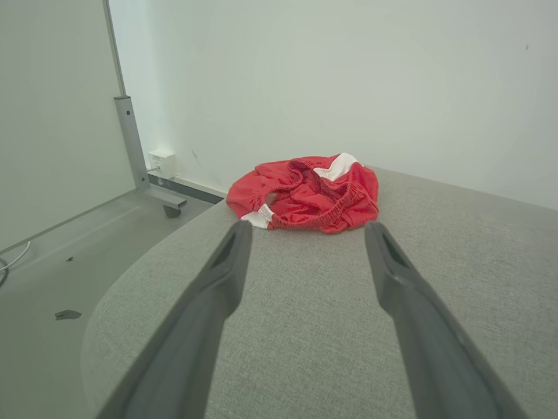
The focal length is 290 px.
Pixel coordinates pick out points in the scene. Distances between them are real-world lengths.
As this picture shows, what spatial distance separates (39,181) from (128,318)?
736 millimetres

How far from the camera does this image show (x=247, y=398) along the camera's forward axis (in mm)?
195

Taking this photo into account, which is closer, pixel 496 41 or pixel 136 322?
pixel 136 322

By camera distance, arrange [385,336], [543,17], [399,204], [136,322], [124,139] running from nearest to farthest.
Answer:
[385,336]
[136,322]
[399,204]
[543,17]
[124,139]

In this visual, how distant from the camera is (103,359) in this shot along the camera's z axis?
0.23m

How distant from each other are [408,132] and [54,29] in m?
0.91

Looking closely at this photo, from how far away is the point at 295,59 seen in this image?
71.6 cm

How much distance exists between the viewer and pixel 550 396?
0.17 m

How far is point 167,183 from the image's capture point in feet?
3.57

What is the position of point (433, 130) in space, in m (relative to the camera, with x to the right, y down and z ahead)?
(0.357, -0.182, 0.626)

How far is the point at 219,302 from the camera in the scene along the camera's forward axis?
79 mm

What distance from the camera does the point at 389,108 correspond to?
654 mm

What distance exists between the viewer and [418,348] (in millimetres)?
65

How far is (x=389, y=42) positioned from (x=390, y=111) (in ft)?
0.48

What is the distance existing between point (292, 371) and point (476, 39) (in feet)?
2.23

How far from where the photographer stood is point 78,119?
81.9 centimetres

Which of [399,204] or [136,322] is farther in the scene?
[399,204]

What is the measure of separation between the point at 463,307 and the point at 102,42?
1040 mm

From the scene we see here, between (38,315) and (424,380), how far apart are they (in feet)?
2.90

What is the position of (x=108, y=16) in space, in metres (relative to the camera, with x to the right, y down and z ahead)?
(-0.475, -0.541, 0.813)

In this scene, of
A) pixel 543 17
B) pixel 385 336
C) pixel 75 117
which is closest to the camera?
pixel 385 336

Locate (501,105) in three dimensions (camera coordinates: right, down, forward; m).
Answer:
(0.462, -0.216, 0.545)

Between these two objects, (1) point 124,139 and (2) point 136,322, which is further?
(1) point 124,139
